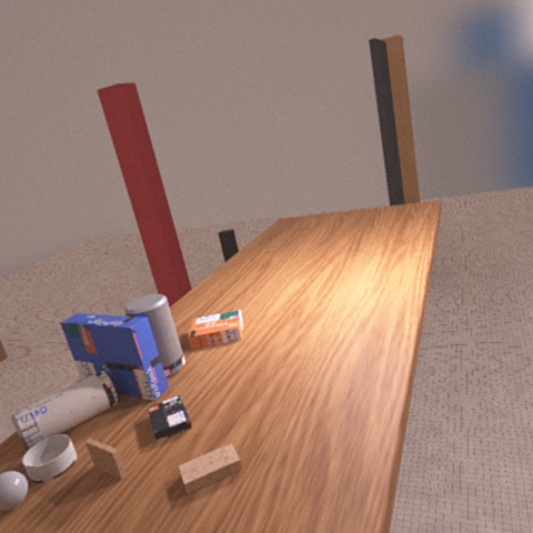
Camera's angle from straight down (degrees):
72
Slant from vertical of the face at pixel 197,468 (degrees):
90
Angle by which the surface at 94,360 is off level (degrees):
90
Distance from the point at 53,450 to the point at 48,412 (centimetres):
4.9
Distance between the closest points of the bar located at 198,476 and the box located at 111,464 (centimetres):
6.9
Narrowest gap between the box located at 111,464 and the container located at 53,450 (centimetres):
3.5
